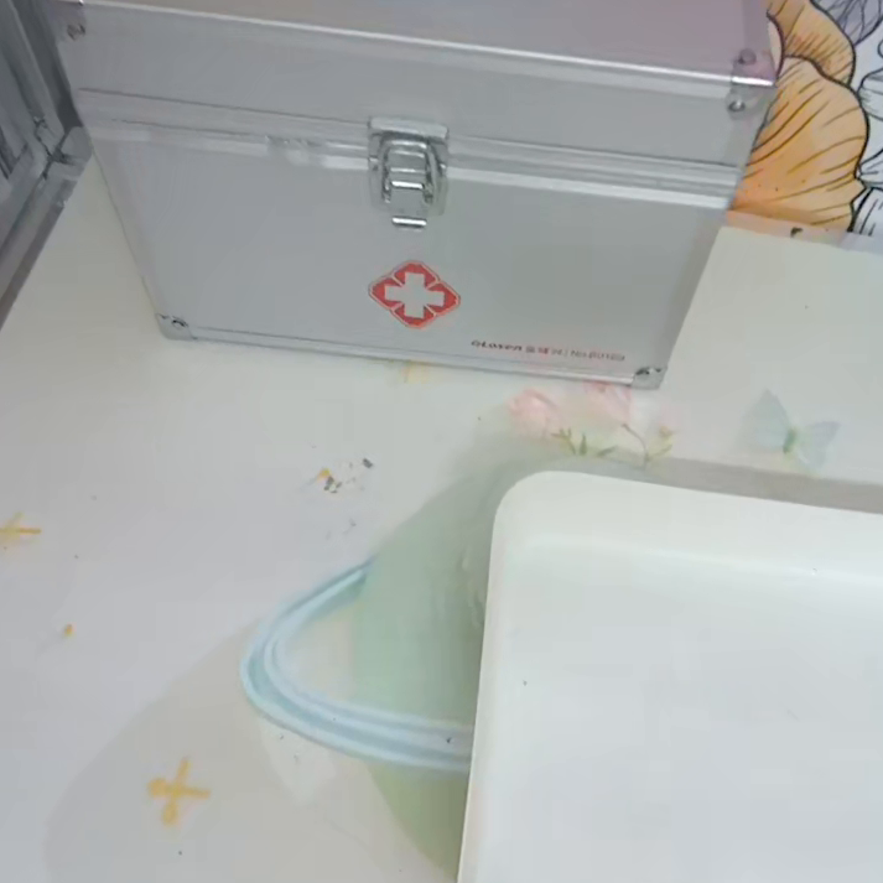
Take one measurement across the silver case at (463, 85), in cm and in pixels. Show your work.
Real size ≈ 24.8 cm
Edges: (60, 43), (759, 117)
Size in pixels = √((759 - 60)² + (117 - 43)²) = 703 px
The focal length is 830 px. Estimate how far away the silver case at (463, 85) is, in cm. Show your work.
Distance from the camera = focal length × real size / size in pixels = 830 × 24.8 / 703 = 29.3 cm
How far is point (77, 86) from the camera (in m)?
0.306
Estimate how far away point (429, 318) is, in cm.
39.0
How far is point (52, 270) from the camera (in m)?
0.433
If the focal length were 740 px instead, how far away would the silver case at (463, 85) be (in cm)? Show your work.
Distance from the camera = focal length × real size / size in pixels = 740 × 24.8 / 703 = 26.1 cm
